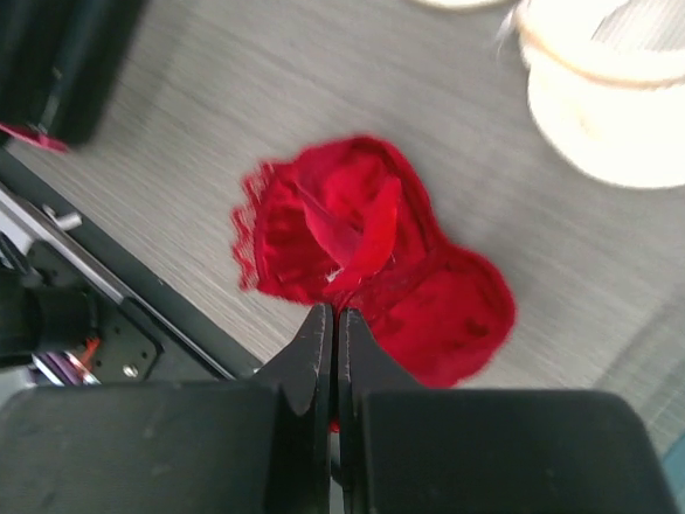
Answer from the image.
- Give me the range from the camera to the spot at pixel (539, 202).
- 32.8 cm or so.
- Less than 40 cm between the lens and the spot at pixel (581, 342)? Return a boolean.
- true
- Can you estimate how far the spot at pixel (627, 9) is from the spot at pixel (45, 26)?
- It's about 44.6 cm.
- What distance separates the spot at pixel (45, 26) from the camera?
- Around 38.1 cm.
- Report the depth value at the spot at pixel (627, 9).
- The spot at pixel (627, 9) sits about 30.5 cm away.
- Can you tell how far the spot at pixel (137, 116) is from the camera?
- Roughly 45.0 cm.
